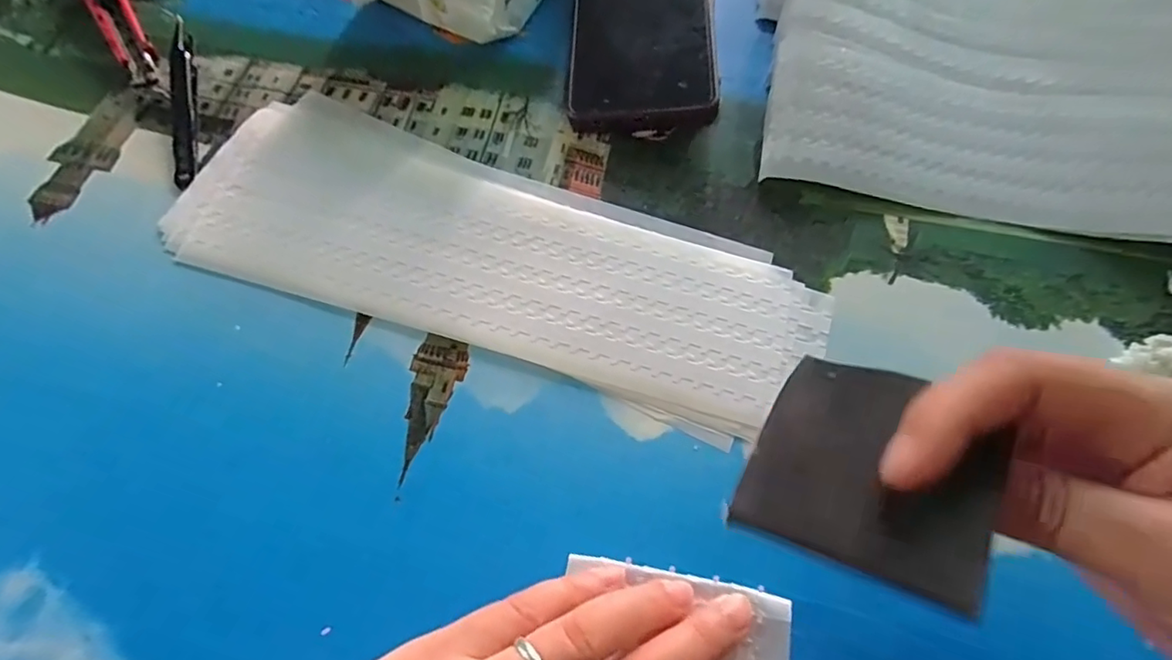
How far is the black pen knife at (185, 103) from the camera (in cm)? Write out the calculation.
Opposite edges: (181, 18), (181, 190)
Physical size across the view: about 8.8 cm
Apparent size = 190 - 18 = 172 px
Focal length: about 570 px
Depth = focal length * physical size / apparent size = 570 * 8.8 / 172 = 29.2 cm
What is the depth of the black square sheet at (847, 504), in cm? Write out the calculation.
Opposite edges: (759, 433), (995, 529)
Physical size across the view: about 7.0 cm
Apparent size = sqrt((995 - 759)^2 + (529 - 433)^2) = 255 px
Depth = focal length * physical size / apparent size = 570 * 7.0 / 255 = 15.6 cm
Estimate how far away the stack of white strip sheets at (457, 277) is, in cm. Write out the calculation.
Opposite edges: (206, 168), (789, 376)
Physical size across the view: about 28.7 cm
Apparent size = sqrt((789 - 206)^2 + (376 - 168)^2) = 619 px
Depth = focal length * physical size / apparent size = 570 * 28.7 / 619 = 26.4 cm
